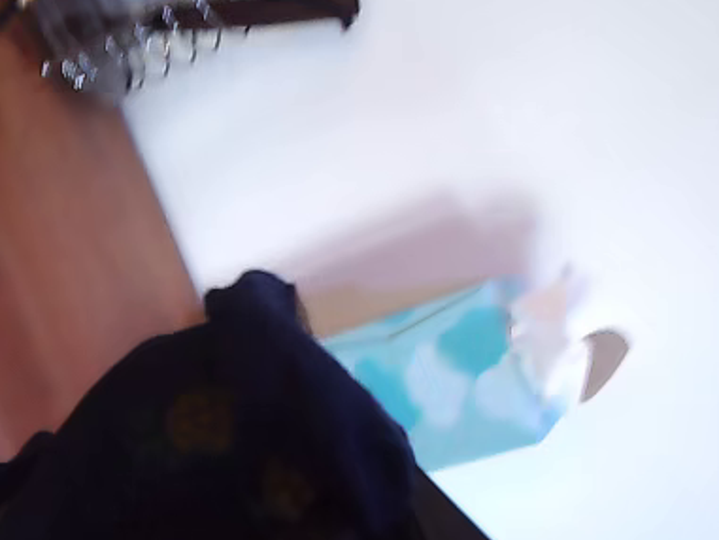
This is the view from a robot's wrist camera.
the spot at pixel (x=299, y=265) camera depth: 0.65 metres.
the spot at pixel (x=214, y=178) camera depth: 0.66 metres.
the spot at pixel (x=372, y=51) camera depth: 0.61 metres.
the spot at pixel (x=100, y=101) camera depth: 0.65 metres.
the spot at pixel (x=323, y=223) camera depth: 0.64 metres.
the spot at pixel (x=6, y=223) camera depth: 0.51 metres.
